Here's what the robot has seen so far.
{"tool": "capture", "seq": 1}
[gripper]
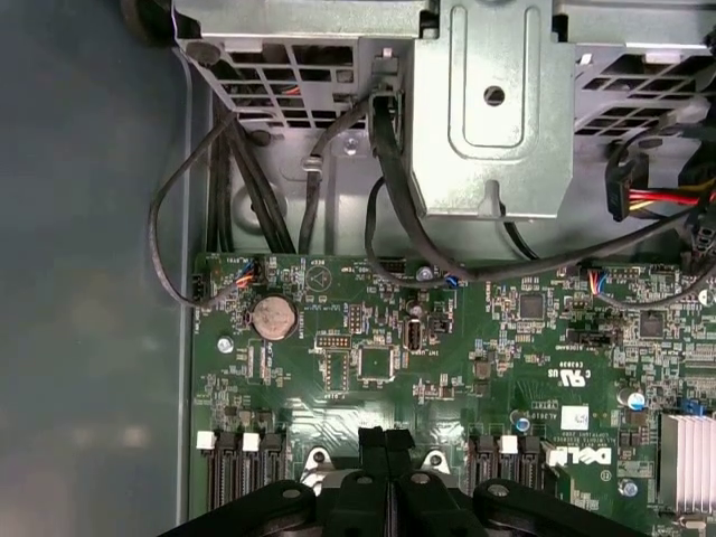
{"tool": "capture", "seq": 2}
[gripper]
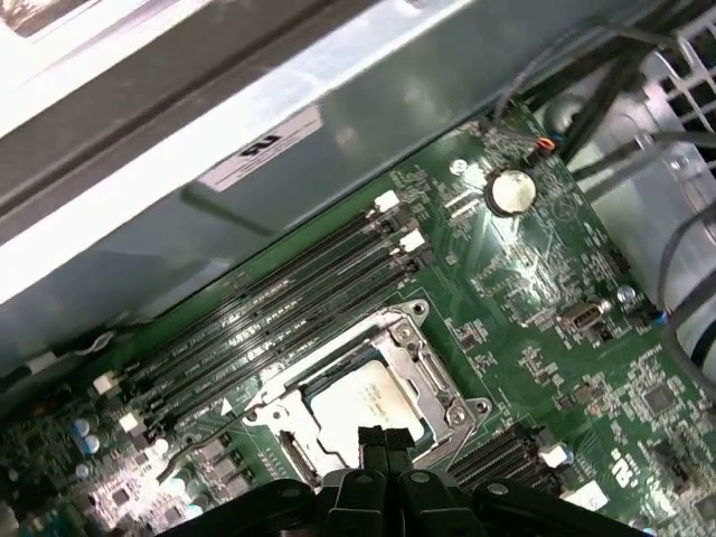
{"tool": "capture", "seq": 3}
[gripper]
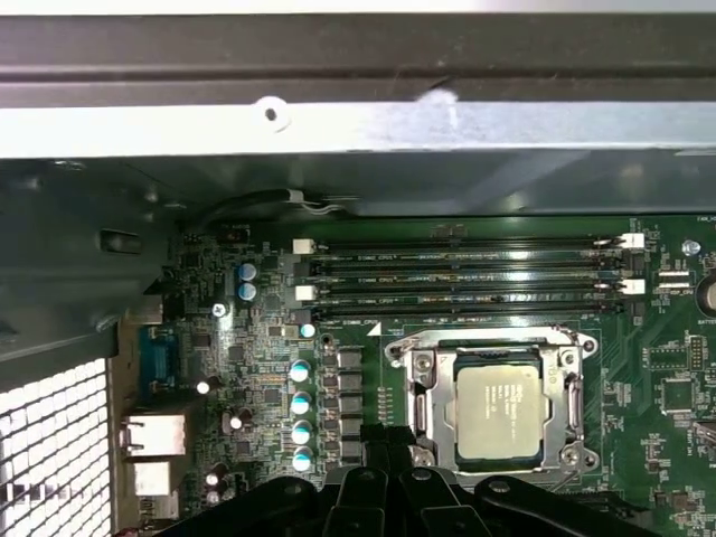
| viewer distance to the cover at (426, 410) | 20.5 cm |
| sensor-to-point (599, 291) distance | 20.8 cm |
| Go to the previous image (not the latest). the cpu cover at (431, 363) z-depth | 20.4 cm |
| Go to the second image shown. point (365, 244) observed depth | 20.5 cm |
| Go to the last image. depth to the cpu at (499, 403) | 20.4 cm |
